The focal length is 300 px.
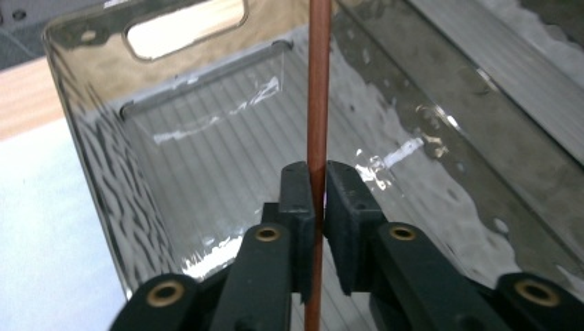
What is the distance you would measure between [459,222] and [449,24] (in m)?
0.198

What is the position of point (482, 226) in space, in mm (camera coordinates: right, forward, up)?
(96, 149, -31)

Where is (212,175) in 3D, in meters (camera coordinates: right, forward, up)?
(-0.054, 0.204, -0.007)

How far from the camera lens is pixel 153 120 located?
221 mm

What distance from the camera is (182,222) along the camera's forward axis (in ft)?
0.623

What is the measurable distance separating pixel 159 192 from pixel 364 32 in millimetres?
161

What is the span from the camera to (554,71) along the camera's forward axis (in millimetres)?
249

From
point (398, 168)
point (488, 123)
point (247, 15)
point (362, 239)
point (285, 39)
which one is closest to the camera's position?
point (362, 239)

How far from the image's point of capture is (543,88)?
0.241 meters

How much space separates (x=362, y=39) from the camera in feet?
0.553

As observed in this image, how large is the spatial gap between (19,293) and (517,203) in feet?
0.860

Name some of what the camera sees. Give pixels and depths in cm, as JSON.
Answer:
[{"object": "slim reddish-brown chopstick", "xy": [317, 88], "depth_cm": 9.2}]

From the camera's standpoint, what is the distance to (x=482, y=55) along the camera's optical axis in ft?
0.834

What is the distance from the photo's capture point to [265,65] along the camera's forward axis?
0.806 feet

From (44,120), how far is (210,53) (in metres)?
0.150

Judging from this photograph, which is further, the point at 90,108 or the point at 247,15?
the point at 247,15

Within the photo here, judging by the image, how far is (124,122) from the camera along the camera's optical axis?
0.220 meters

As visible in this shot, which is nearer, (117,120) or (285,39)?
(117,120)
